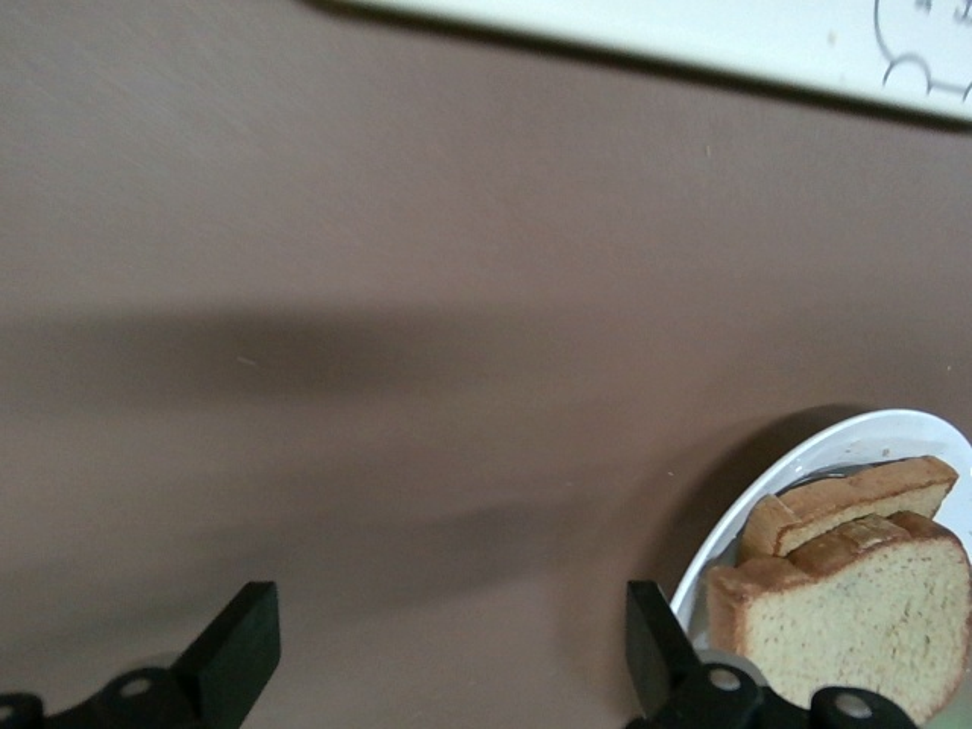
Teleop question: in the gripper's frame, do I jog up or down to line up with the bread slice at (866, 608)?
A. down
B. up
A
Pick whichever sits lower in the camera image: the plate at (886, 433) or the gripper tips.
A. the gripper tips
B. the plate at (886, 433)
A
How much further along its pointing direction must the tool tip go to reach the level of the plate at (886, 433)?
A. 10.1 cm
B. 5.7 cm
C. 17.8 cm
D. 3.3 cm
A
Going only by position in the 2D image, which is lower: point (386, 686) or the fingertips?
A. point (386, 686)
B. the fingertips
A
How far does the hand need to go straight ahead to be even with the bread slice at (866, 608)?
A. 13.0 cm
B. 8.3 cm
B
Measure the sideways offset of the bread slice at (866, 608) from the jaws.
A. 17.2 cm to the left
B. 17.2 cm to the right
B
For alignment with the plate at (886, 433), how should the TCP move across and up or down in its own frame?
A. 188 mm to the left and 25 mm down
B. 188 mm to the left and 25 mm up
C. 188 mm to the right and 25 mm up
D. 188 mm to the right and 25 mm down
C
